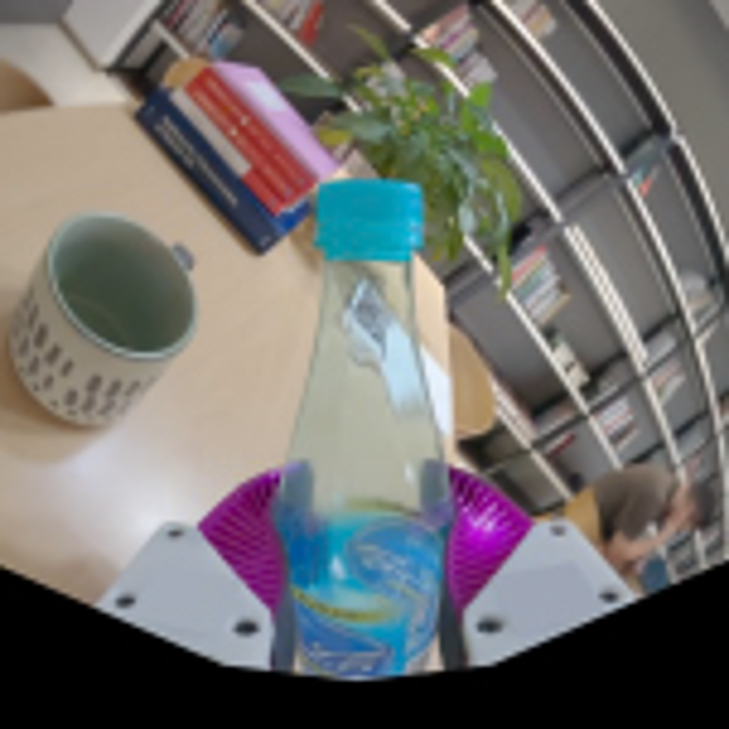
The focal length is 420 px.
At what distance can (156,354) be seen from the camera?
0.605ft

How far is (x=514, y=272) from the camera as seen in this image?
1994 millimetres

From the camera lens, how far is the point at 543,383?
8.371ft

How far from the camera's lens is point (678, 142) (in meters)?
1.430

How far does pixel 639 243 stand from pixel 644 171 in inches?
19.28

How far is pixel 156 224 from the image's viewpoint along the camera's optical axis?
361 millimetres

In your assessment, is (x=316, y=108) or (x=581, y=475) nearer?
(x=316, y=108)

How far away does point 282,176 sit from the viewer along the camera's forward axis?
0.445 m

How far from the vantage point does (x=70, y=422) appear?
21.0 centimetres

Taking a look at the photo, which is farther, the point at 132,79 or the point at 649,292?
the point at 649,292

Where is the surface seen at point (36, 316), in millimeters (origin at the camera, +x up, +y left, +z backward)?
(16, 161, -159)

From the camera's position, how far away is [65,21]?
127.2cm

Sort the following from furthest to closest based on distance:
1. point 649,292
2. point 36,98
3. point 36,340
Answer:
1. point 649,292
2. point 36,98
3. point 36,340

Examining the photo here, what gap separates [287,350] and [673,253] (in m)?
2.542

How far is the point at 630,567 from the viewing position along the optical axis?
1.349 metres

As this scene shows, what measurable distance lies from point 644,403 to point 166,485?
10.142 feet

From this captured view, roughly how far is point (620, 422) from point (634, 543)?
1.275 m

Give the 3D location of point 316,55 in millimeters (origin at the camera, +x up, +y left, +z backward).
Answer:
(1513, 241, -1671)

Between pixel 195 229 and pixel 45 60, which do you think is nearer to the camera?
pixel 195 229

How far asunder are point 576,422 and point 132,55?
11.072 feet

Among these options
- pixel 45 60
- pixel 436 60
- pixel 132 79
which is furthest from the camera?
pixel 132 79

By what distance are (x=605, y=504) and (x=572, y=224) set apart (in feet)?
4.096

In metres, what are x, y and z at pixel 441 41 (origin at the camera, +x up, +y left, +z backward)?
(1.411, -0.357, -1.441)
